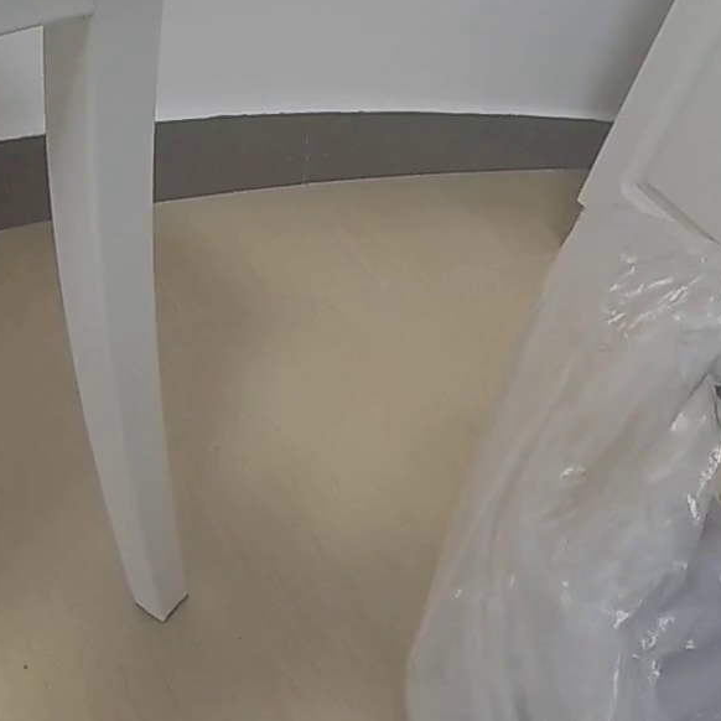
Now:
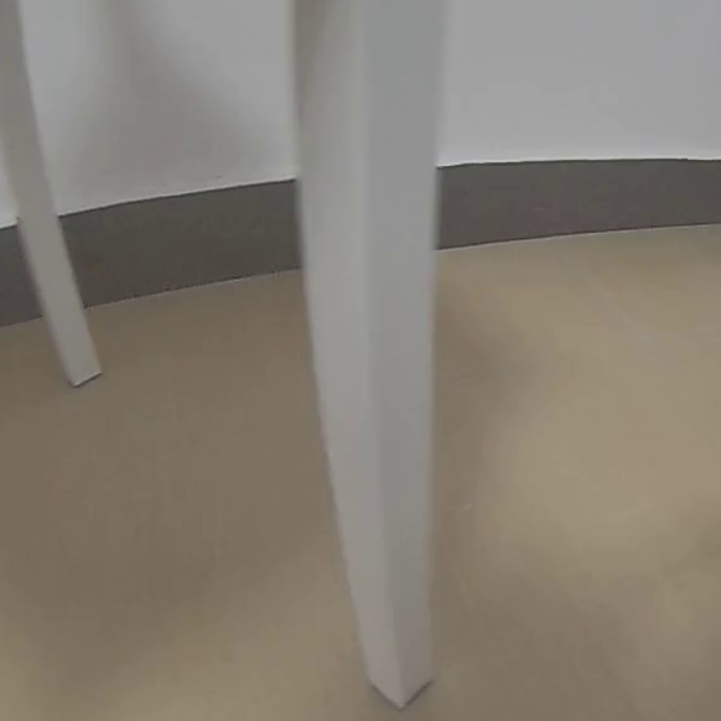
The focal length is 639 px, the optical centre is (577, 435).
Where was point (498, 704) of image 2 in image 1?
[247, 611]
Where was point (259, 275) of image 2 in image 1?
[18, 227]
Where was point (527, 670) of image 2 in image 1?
[270, 582]
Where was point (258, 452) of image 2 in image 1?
[24, 404]
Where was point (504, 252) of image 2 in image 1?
[255, 199]
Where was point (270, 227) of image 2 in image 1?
[29, 180]
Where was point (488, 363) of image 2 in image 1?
[235, 310]
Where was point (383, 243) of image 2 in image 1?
[112, 257]
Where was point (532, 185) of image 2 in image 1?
[284, 135]
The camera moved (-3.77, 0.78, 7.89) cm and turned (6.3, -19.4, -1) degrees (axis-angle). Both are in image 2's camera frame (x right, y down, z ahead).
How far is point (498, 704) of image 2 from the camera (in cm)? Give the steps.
Same point in image 1: (247, 611)
Lens distortion: too large to triangulate
Depth ~ 33.4 cm
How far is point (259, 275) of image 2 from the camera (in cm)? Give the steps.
Same point in image 1: (18, 227)
Lens distortion: too large to triangulate
Depth ~ 56.9 cm
